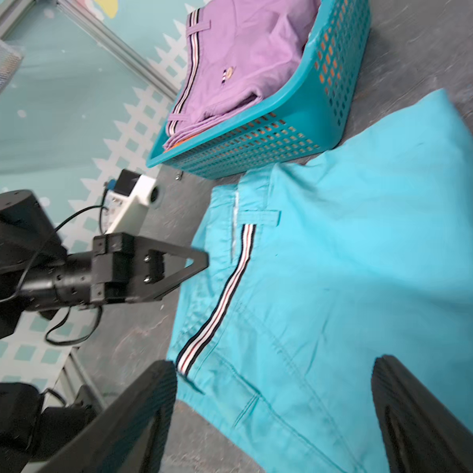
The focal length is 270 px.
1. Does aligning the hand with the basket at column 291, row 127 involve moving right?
Yes.
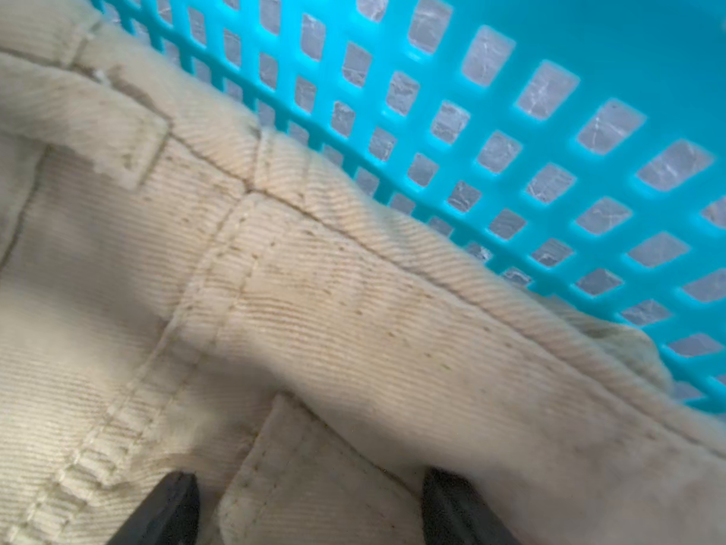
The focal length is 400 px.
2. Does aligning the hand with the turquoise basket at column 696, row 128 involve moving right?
Yes.
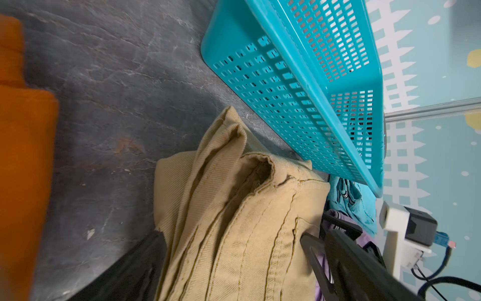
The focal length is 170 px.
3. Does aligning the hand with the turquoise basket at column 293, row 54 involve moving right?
Yes.
